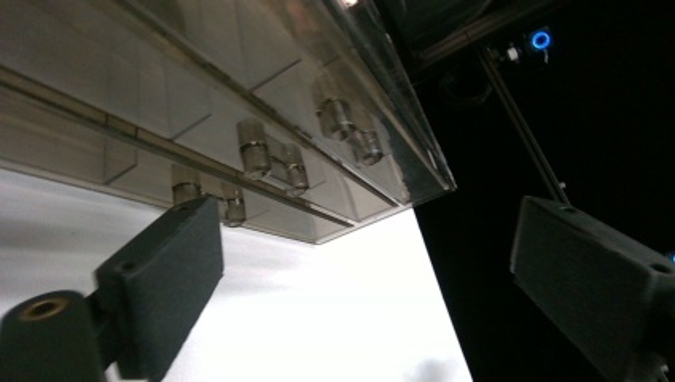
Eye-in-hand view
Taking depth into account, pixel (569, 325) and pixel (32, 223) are 149 millimeters apart.
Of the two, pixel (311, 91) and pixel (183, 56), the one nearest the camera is pixel (183, 56).
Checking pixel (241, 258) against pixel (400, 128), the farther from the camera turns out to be pixel (241, 258).
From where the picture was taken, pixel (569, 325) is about 76 millimeters away.
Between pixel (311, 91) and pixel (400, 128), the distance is 44 millimeters.
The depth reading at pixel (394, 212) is 230 millimeters.
